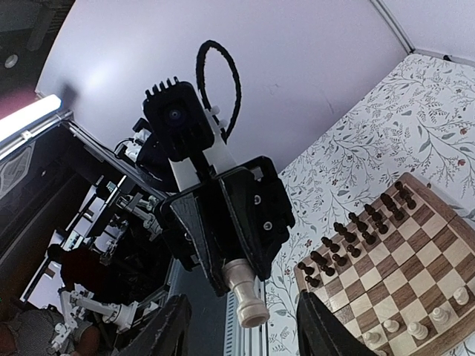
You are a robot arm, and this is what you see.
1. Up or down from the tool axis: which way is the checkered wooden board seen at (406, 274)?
It's down in the gripper's frame.
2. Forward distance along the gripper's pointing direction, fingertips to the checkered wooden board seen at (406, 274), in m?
About 0.132 m, forward only.
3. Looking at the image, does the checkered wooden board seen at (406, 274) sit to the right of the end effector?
yep
